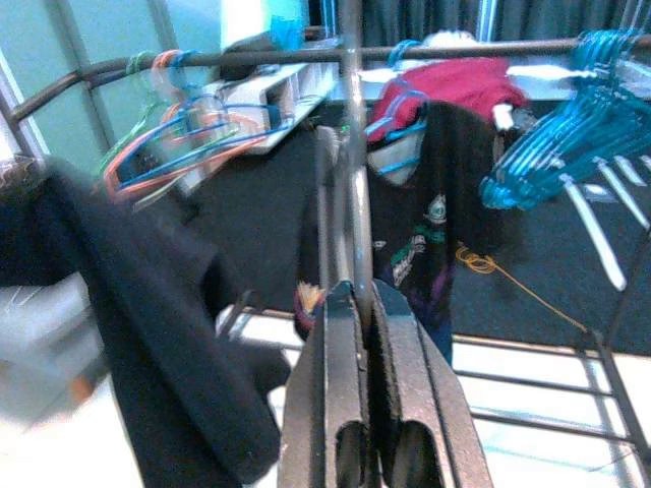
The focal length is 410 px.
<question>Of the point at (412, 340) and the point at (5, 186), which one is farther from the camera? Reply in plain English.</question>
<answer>Of the point at (5, 186) and the point at (412, 340), the one farther from the camera is the point at (5, 186).</answer>
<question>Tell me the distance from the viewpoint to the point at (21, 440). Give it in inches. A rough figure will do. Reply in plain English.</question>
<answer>The point at (21, 440) has a depth from the camera of 39 in.</answer>
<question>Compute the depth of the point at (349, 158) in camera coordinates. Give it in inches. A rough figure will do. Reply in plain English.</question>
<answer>The distance between the lens and the point at (349, 158) is 4 in.</answer>
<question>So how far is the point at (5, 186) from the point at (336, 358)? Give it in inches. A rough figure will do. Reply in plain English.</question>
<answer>Between the point at (5, 186) and the point at (336, 358), the distance is 17 in.</answer>
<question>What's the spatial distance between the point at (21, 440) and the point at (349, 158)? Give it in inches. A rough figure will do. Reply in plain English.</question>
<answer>In the real scene, the point at (21, 440) and the point at (349, 158) are separated by 49 in, point to point.</answer>
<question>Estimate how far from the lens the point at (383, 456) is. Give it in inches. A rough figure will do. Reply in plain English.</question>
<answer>The point at (383, 456) is at a depth of 3 in.</answer>
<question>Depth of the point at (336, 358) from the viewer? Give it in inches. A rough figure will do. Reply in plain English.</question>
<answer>The distance between the lens and the point at (336, 358) is 3 in.</answer>
